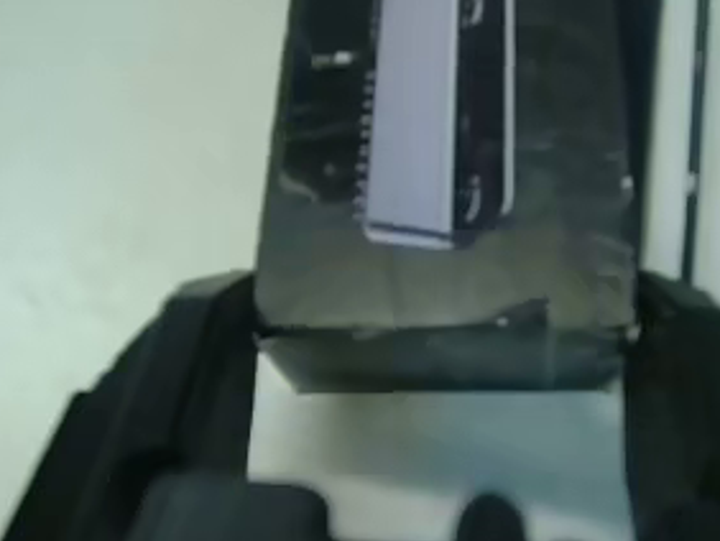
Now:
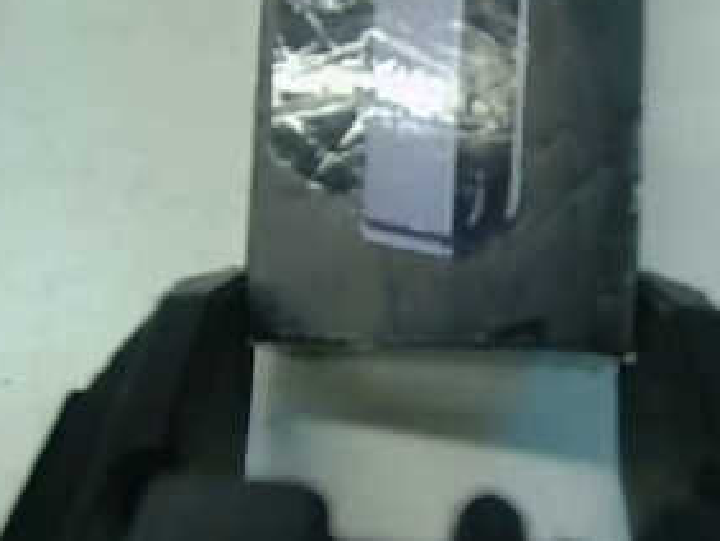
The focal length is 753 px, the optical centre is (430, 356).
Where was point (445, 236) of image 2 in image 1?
moved
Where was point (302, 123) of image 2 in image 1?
moved
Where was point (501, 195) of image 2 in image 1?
moved
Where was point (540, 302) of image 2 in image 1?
moved
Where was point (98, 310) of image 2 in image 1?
hidden
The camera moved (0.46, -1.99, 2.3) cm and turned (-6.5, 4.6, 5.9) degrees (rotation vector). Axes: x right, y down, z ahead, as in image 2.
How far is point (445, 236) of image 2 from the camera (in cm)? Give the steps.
In image 1: it moved, so can't triangulate
Depth ≈ 10.6 cm
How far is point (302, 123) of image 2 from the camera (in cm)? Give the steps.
In image 1: it moved, so can't triangulate
Depth ≈ 11.0 cm
